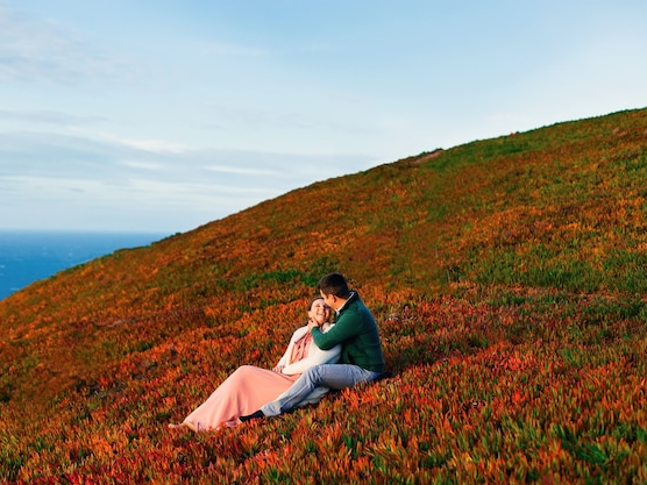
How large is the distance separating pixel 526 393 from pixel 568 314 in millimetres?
4890

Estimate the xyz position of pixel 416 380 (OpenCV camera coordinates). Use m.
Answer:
(1.20, 1.80, 6.51)

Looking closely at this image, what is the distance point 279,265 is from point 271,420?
1462cm

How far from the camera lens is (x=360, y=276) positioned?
692 inches

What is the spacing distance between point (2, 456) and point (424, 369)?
21.3 feet

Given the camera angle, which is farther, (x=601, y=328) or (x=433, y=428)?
(x=601, y=328)

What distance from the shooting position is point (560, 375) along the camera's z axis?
5718mm

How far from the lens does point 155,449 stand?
19.5 ft

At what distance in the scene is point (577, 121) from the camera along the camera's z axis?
3556 cm

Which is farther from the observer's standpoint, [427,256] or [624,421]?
[427,256]

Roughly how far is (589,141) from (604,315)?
21863 millimetres

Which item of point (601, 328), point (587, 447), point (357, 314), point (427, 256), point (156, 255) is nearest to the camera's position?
point (587, 447)

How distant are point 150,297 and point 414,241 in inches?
429

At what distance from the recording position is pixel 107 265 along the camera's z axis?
30.1 metres

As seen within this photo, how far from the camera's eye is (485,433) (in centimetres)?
450

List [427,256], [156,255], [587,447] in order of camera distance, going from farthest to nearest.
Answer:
[156,255], [427,256], [587,447]

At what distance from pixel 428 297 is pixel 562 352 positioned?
6.32m

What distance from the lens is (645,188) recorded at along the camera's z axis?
17710 mm

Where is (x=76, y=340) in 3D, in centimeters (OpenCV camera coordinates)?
(-791, 313, 1573)

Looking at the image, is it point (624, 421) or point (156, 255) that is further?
point (156, 255)

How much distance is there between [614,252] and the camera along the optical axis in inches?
525

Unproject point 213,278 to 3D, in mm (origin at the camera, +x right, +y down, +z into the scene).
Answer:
(-4667, 1531, 20989)

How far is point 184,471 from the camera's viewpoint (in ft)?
16.6
